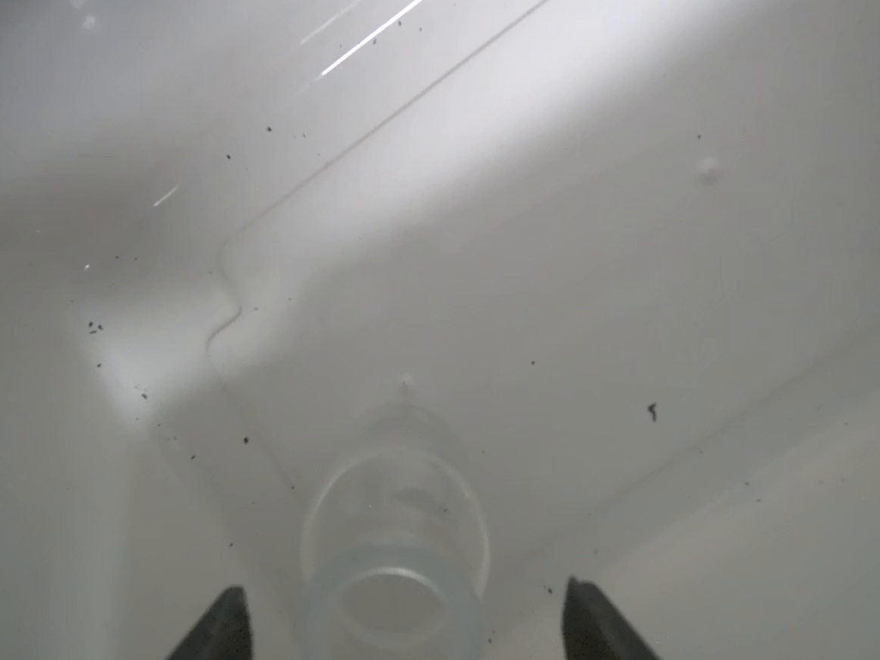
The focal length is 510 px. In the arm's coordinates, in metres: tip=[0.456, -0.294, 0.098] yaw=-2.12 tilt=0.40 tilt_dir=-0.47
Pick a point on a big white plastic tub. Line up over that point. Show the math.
Big white plastic tub: at (667, 162)
Where the gripper would land: (409, 466)
Error right in the image ≈ 0.079 m
Error up in the image ≈ 0.092 m
Image right, in the arm's axes = (cos(yaw), sin(yaw)) = (cos(-2.12), sin(-2.12)) = (-0.522, -0.853)
Image up, in the arm's axes = (-sin(yaw), cos(yaw)) = (0.853, -0.522)
Move = error right × image right + error up × image up = 0.079 × (-0.522, -0.853) + 0.092 × (0.853, -0.522) = (0.037, -0.115) m
Target = tip + move = (0.456, -0.294) + (0.037, -0.115) = (0.493, -0.409) m
Distance to move = √(0.037² + (-0.115)²) = 0.121 m
Lined up already (within 0.02 m)? 0.121 ≥ 0.02, so no
